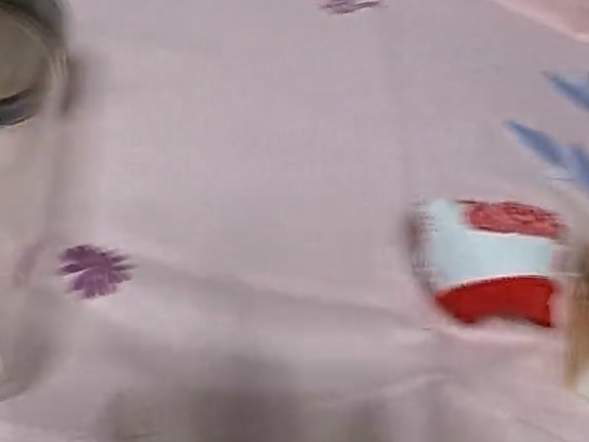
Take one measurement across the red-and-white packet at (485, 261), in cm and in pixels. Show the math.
Actual size ~ 4.8 cm
Endpoints: (483, 323), (488, 201)
Apparent size = sqrt((488 - 483)**2 + (323 - 201)**2) = 122 px
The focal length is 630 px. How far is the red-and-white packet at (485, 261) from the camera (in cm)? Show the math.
Depth = focal length * actual size / apparent size = 630 * 4.8 / 122 = 24.8 cm
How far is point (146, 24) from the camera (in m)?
0.32
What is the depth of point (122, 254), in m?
0.23
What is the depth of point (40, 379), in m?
0.19
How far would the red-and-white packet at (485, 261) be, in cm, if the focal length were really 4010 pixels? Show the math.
Depth = focal length * actual size / apparent size = 4010 * 4.8 / 122 = 157.8 cm
